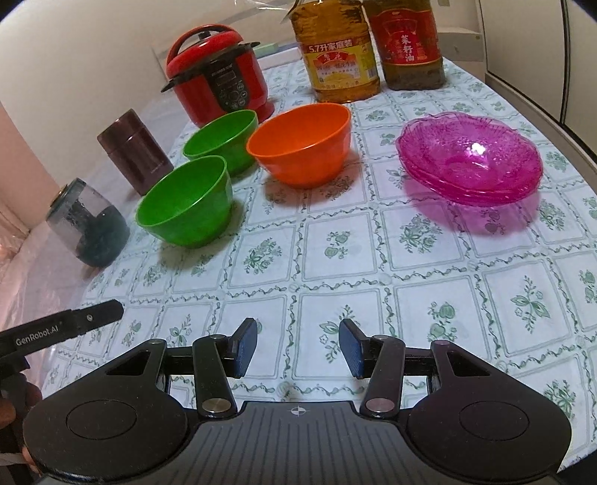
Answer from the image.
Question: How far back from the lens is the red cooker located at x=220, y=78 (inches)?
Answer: 19.3

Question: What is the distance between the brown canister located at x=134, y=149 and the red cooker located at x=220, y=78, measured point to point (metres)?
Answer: 0.244

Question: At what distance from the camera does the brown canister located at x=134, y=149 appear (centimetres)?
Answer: 51.1

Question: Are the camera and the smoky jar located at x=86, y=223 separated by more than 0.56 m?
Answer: No.

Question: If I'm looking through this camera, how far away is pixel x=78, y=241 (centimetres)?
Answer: 38.6

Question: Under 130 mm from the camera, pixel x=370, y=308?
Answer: No.

